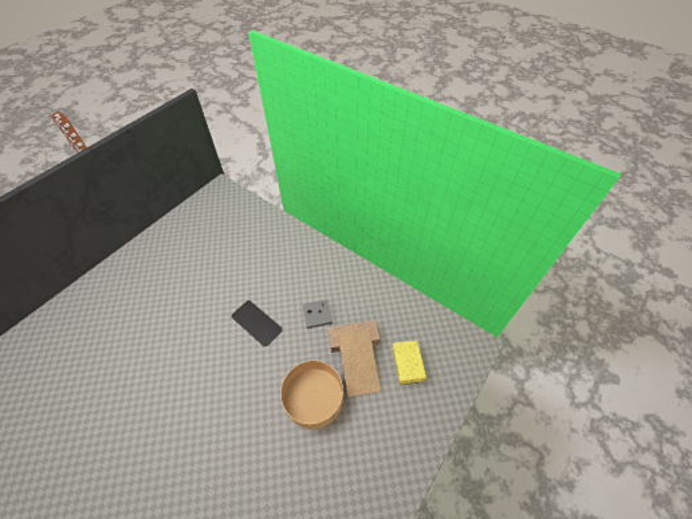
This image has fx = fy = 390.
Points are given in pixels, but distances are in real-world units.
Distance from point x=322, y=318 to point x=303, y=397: 0.21 m
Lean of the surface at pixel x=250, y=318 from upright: 90°
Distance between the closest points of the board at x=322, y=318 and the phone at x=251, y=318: 0.07 m
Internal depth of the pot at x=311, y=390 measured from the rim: 0.06 m
